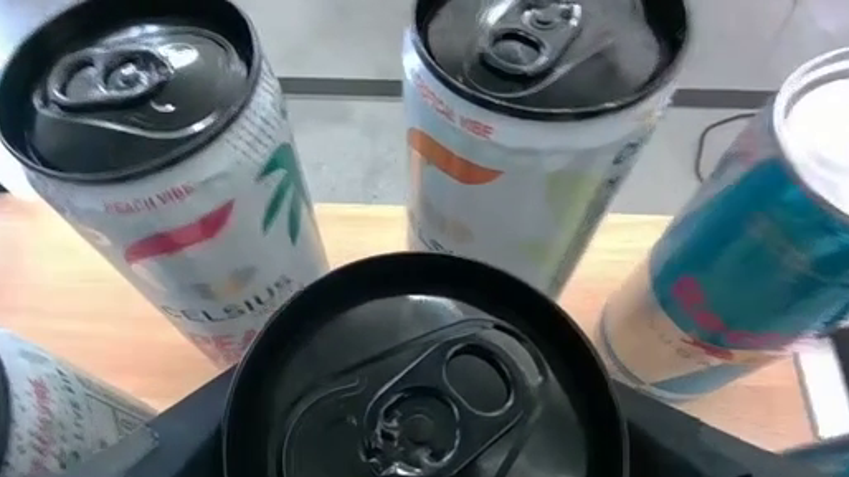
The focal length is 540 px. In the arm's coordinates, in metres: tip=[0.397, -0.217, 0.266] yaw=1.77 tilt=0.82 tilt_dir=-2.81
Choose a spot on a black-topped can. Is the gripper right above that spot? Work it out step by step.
Black-topped can: pixel (420, 413)
Going straight down, the gripper lands at: (419, 388)
Offset right in the image ≈ 0.002 m
Offset up in the image ≈ -0.012 m
Image right, in the arm's axes = (cos(yaw), sin(yaw)) = (cos(1.77), sin(1.77)) = (-0.198, 0.980)
Image up, in the arm's axes = (-sin(yaw), cos(yaw)) = (-0.980, -0.198)
Move = offset right × image right + offset up × image up = 0.002 × (-0.198, 0.980) + (-0.012) × (-0.980, -0.198) = (0.011, 0.004) m
Target = tip + move = (0.397, -0.217) + (0.011, 0.004) = (0.408, -0.213) m
Distance to move = √(0.011² + 0.004²) = 0.012 m
Lined up (within 0.02 m)? 0.012 < 0.02, so yes
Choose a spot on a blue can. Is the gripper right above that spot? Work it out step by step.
Blue can: pixel (765, 248)
Going straight down, the gripper lands at: (419, 388)
Offset right in the image ≈ 0.081 m
Offset up in the image ≈ 0.034 m
Image right, in the arm's axes = (cos(yaw), sin(yaw)) = (cos(1.77), sin(1.77)) = (-0.198, 0.980)
Image up, in the arm's axes = (-sin(yaw), cos(yaw)) = (-0.980, -0.198)
Move = offset right × image right + offset up × image up = 0.081 × (-0.198, 0.980) + 0.034 × (-0.980, -0.198) = (-0.049, 0.073) m
Target = tip + move = (0.397, -0.217) + (-0.049, 0.073) = (0.348, -0.144) m
Distance to move = √((-0.049)² + 0.073²) = 0.088 m
Lined up (within 0.02 m)? 0.088 ≥ 0.02, so no
